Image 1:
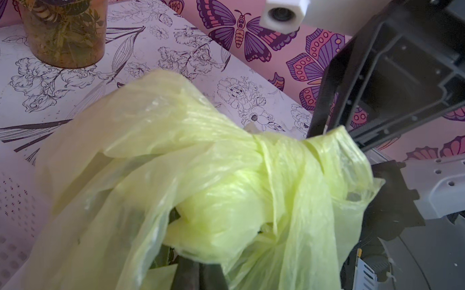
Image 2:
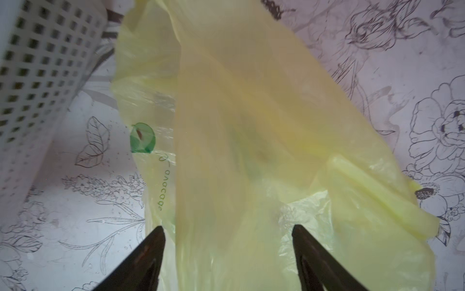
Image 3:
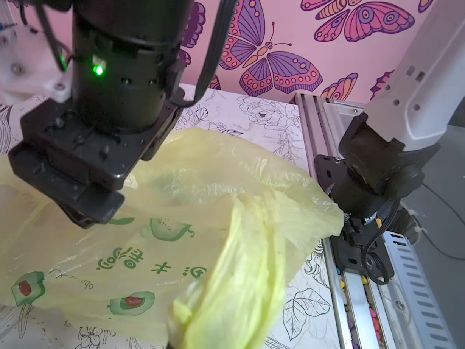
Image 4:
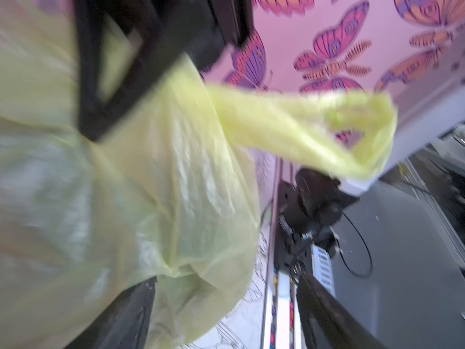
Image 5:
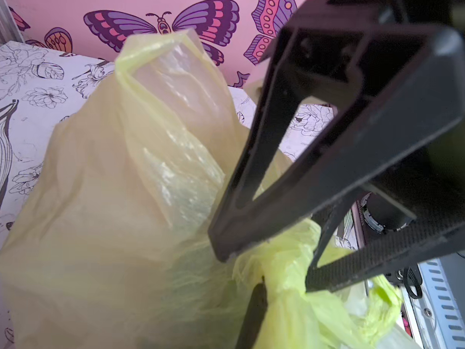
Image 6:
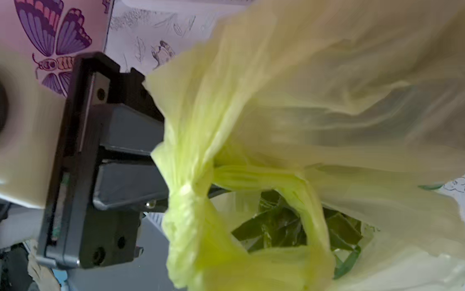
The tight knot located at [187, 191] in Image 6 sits 8.9 cm from the camera.
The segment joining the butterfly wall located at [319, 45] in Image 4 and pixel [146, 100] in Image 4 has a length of 51.3 cm.
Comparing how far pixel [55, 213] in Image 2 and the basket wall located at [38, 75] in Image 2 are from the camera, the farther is pixel [55, 213] in Image 2.
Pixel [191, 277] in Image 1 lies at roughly 7.3 cm from the camera.
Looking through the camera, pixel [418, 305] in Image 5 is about 32.5 cm away.
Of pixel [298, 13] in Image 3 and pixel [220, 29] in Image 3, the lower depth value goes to pixel [220, 29] in Image 3.
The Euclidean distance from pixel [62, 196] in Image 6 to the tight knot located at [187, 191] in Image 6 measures 7.8 cm.
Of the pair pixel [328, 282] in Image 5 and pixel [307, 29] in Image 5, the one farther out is pixel [328, 282] in Image 5.
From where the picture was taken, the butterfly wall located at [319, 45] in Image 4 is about 46.1 cm away.
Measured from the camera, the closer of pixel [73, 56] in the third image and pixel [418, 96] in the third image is pixel [73, 56] in the third image.
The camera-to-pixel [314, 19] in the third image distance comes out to 52.4 cm.
